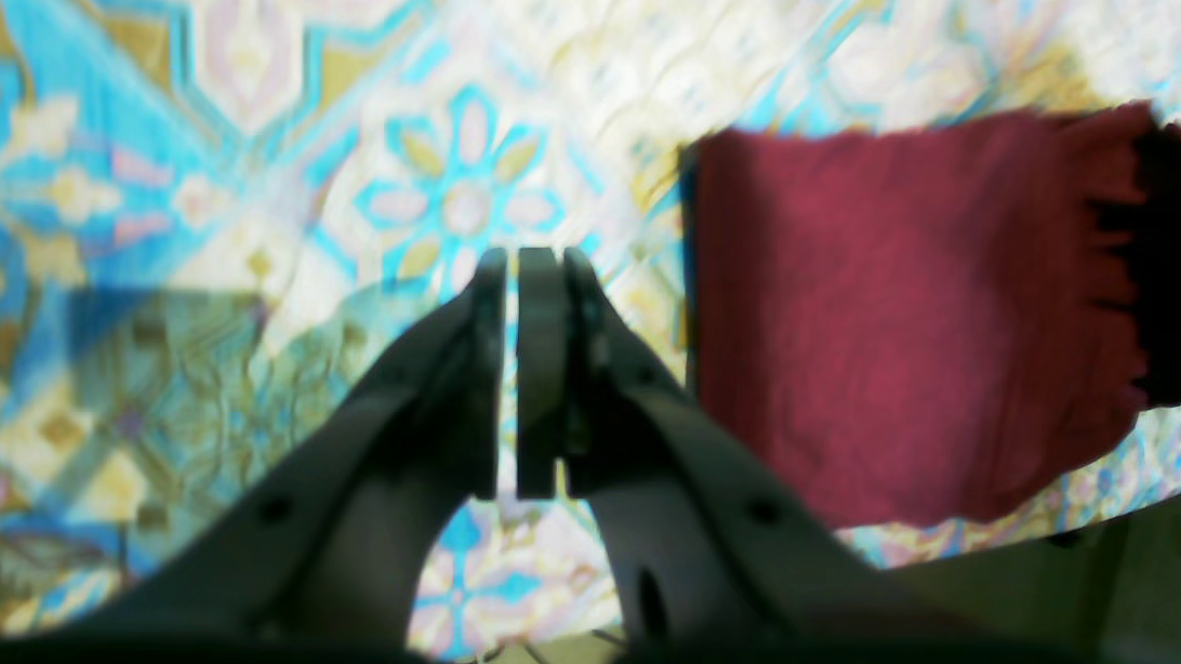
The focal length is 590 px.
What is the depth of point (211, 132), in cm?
15.6
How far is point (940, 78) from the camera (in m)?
0.244
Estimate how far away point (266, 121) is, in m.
0.160
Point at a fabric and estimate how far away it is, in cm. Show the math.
Location: (924, 363)
Edge pixels: (919, 133), (943, 519)
Span in pixels = sqrt((943 - 919)^2 + (519 - 133)^2) = 387 px
Real span: about 16.2 cm
Distance = focal length * real span / span in pixels = 590 * 16.2 / 387 = 24.7 cm
